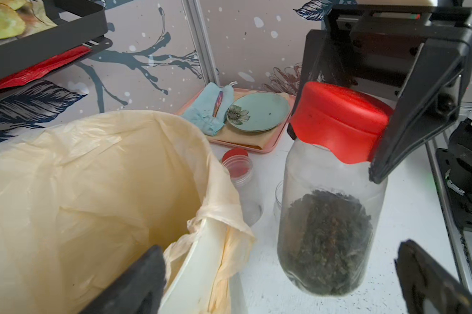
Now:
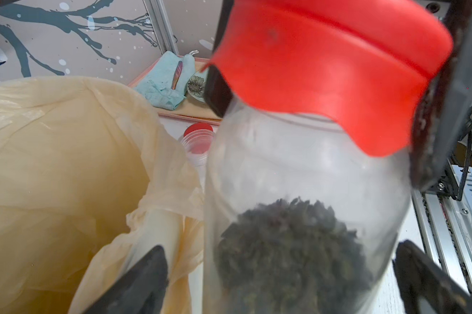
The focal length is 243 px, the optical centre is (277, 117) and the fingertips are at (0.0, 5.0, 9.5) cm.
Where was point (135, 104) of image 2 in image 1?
[192, 133]
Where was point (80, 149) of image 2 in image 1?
[144, 168]
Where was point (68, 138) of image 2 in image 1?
[136, 159]
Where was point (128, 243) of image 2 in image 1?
[190, 241]
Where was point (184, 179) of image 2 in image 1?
[229, 196]
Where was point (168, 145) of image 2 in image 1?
[217, 168]
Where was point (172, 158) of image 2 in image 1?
[220, 179]
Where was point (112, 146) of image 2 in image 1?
[168, 167]
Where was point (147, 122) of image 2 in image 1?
[200, 148]
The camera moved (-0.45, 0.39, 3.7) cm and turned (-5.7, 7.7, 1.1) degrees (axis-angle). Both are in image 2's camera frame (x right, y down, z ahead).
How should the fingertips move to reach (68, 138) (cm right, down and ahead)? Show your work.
Match in image 1: (136, 159)
Lens distortion: small
Without the rotation = (136, 159) rotated by (5.7, -7.7, -1.1) degrees = (91, 140)
Shift in x = 91 - 68 = 23 px
Pixels from centre = 91 - 277 = -186 px
Depth = (focal length × move right - pixels from centre × move ahead) / shift = (243 × (-0.45) - (-186) × 3.7) / 23 = (-109.35 - (-688.2)) / 23 = 578.85 / 23 = 25.2 cm
Right of the camera = (x - centre x) × depth / focal length = (68 - 277) × 25.2 / 243 = -21.7 cm
Down from the camera = (y - centre y) × depth / focal length = (138 - 117) × 25.2 / 243 = 2.2 cm
Offset = (right, down, depth) - fingertips = (-21.7, 2.2, 25.2) - (0.0, 5.0, 9.5) = (-21.7, -2.8, 15.7) cm
Is that point where the fingertips would close? no
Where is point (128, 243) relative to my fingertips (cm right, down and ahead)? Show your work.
Match in image 1: (190, 241)
Lens distortion: small
Without the rotation = (190, 241) rotated by (5.7, -7.7, -1.1) degrees = (158, 220)
Shift in x = 158 - 128 = 30 px
Pixels from centre = 158 - 277 = -119 px
Depth = (focal length × move right - pixels from centre × move ahead) / shift = (243 × (-0.45) - (-119) × 3.7) / 30 = (-109.35 - (-440.3)) / 30 = 330.95 / 30 = 11.0 cm
Right of the camera ≈ -6.8 cm
Down from the camera ≈ 5.4 cm
Offset = (right, down, depth) - fingertips = (-6.8, 5.4, 11.0) - (0.0, 5.0, 9.5) = (-6.8, 0.4, 1.5) cm
Is that point where the fingertips would close? no
